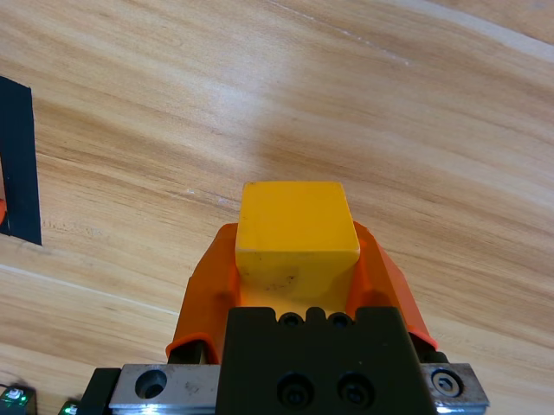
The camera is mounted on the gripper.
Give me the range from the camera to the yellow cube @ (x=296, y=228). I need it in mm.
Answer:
121
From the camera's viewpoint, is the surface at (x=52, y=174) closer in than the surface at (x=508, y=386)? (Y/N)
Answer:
Y.
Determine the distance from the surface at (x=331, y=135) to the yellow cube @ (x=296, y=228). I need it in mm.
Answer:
66
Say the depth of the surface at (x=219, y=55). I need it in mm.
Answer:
151
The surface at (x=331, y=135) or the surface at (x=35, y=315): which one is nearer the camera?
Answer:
surface at (x=331, y=135)
